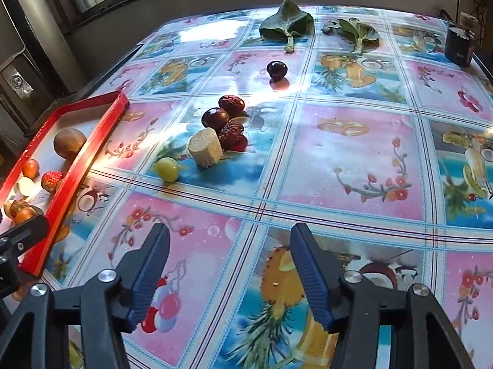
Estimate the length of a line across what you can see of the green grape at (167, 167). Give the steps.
Physical size ~ 2.3 cm
Edges: (167, 157), (167, 181)
Apparent size = 181 - 157 = 24 px
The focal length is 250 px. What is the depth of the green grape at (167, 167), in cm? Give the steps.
Depth = focal length * physical size / apparent size = 250 * 2.3 / 24 = 24.0 cm
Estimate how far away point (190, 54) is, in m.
0.441
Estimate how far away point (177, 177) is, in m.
0.227
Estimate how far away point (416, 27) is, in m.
0.319
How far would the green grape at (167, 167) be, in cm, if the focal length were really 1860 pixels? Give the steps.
Depth = focal length * physical size / apparent size = 1860 * 2.3 / 24 = 178.2 cm
